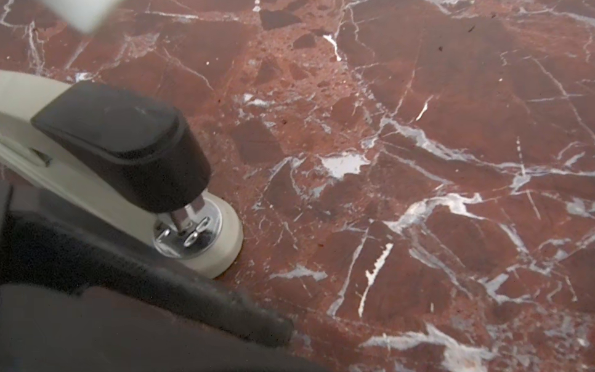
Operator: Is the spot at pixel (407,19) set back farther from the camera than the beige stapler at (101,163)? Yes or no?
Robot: Yes
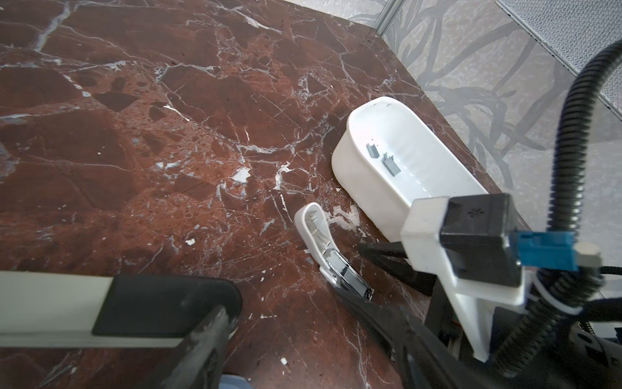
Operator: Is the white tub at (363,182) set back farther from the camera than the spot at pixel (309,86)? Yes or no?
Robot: No
